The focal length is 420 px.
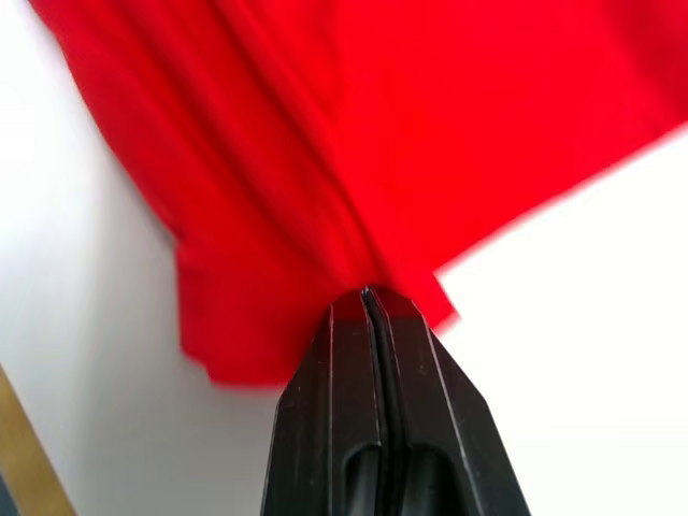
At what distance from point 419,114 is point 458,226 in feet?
0.110

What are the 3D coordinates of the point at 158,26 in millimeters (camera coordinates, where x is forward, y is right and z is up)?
(113, -51, 62)

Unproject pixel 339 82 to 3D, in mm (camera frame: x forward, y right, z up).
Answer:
(112, -1, 46)

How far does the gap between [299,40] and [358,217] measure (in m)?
0.054

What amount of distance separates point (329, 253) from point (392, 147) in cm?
3.5

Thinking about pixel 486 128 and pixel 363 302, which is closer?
pixel 363 302

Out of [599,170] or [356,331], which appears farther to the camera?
[599,170]

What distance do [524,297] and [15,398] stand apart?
4.89 inches

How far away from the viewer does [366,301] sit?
0.088 metres

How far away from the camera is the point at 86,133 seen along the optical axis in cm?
11.5

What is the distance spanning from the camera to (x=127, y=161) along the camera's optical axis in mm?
108

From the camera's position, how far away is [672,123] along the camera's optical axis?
125 millimetres

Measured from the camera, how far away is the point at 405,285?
0.099 metres

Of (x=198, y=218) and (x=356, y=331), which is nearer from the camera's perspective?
(x=356, y=331)

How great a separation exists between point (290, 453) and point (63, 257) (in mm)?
87

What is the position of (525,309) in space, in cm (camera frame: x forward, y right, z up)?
(10.8, 4.7, -1.4)

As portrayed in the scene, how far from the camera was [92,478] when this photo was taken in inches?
3.76

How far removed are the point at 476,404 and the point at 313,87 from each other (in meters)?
0.086

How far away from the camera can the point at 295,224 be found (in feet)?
0.326

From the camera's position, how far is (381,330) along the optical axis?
73 millimetres

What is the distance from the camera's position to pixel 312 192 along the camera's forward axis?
101 millimetres
